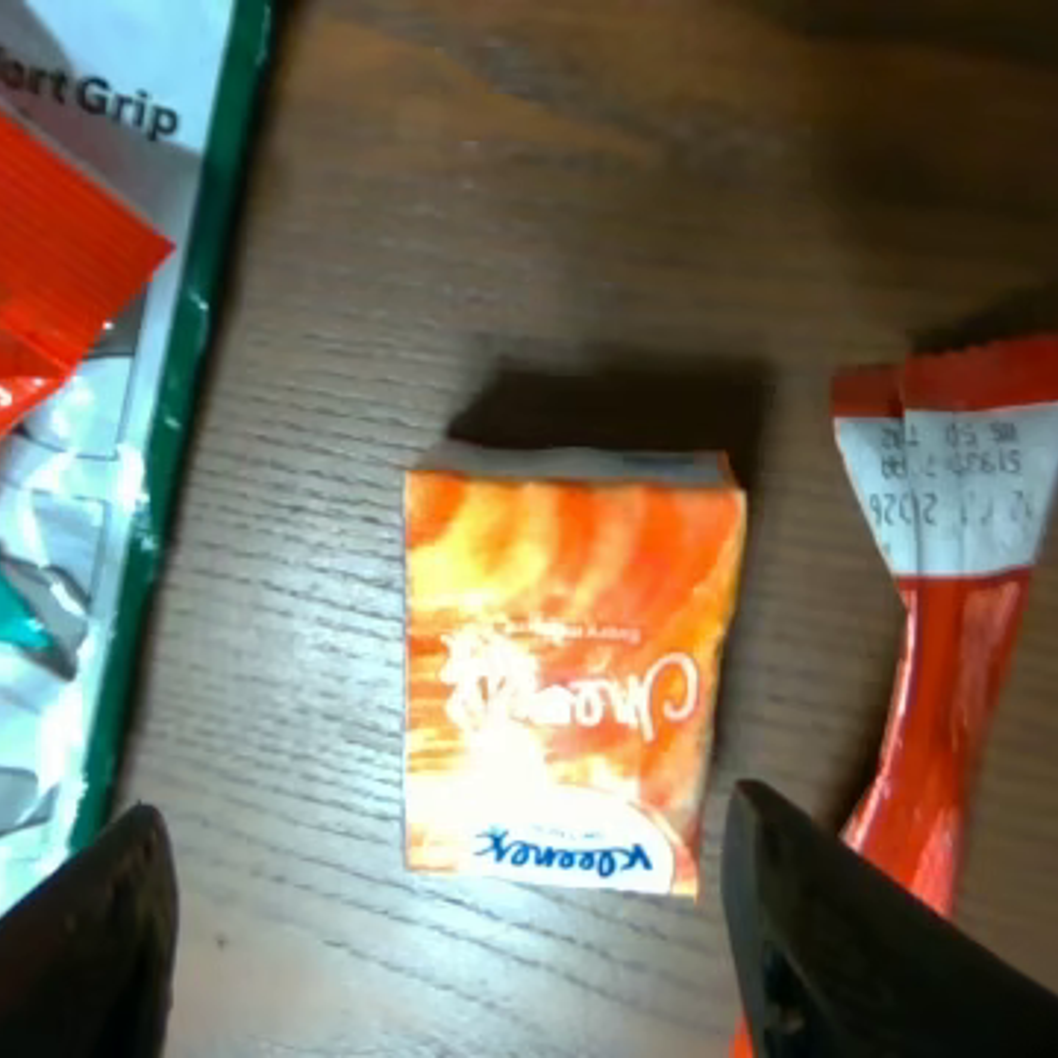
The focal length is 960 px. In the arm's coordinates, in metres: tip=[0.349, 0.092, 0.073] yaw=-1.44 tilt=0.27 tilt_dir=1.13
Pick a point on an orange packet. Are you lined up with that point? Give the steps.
Orange packet: pixel (574, 545)
Spot straight below the gripper: (511, 653)
Offset right in the image ≈ 0.008 m
Offset up in the image ≈ 0.017 m
Image right, in the arm's axes = (cos(yaw), sin(yaw)) = (cos(-1.44), sin(-1.44)) = (0.130, -0.991)
Image up, in the arm's axes = (-sin(yaw), cos(yaw)) = (0.991, 0.130)
Move = offset right × image right + offset up × image up = 0.008 × (0.130, -0.991) + 0.017 × (0.991, 0.130) = (0.018, -0.006) m
New position = tip + move = (0.349, 0.092) + (0.018, -0.006) = (0.367, 0.086) m
Distance to move = √(0.018² + (-0.006)²) = 0.019 m
Lined up (within 0.02 m)? 0.019 < 0.02, so yes
